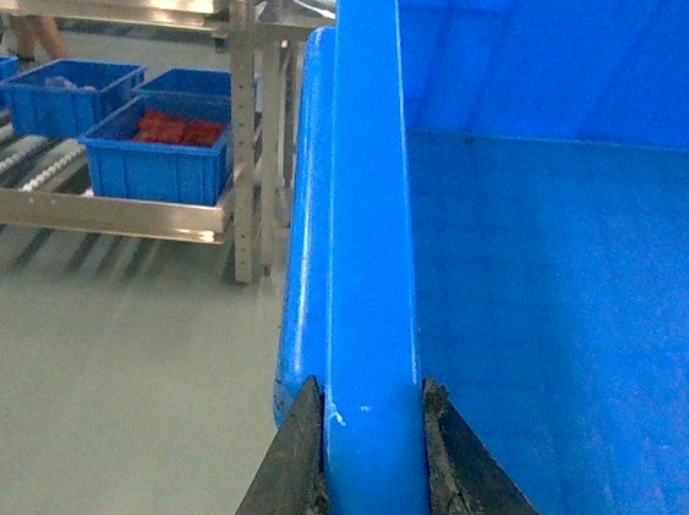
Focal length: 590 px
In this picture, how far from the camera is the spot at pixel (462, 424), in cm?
8.3
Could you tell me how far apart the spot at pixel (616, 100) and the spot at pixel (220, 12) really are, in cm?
113.2
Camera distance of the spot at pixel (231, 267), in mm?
1851
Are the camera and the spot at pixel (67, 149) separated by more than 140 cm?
Yes.
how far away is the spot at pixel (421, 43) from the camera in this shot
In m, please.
0.273
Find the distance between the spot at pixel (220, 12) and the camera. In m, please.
1.271
